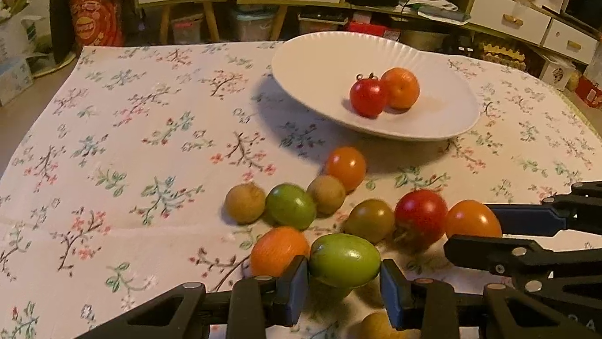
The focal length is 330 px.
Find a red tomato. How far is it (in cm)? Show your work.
Pixel: (369, 97)
Edges: (358, 115), (378, 78)
Apparent size = √((378 - 358)² + (115 - 78)²) = 42 px
Actual size ≈ 4.0 cm
Depth = focal length × actual size / apparent size = 330 × 4.0 / 42 = 31.4 cm
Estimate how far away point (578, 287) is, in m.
0.094
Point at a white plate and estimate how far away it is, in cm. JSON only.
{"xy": [309, 73], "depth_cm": 31.9}
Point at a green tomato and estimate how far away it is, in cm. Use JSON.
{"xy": [344, 258], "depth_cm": 14.3}
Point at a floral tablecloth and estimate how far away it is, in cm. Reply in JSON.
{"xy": [133, 135], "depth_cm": 24.9}
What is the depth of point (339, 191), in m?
0.225
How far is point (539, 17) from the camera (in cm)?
118.0
